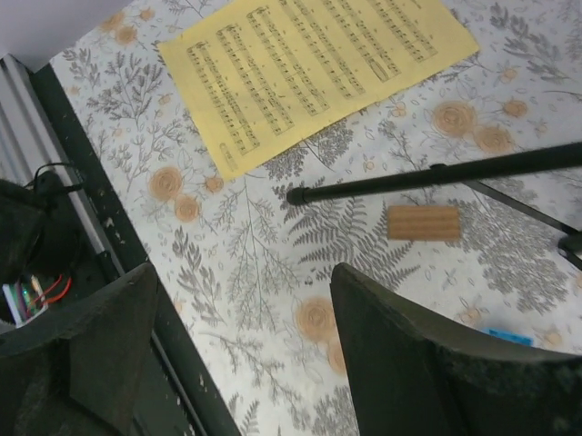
Q1. Estimate how far the tan rectangle seen at (425,222) sits to the left or right of the gripper tips. A rough figure will do. Answer in a sentence.
A1. In the left-right direction, the tan rectangle seen at (425,222) is displaced from the claw by 16 cm right.

Q2. how far forward must the claw go to be level with the tan rectangle seen at (425,222)
A rough figure will do. Answer in a sentence.
A2. For the fingertips to be even with the tan rectangle seen at (425,222), the arm must advance 14 cm.

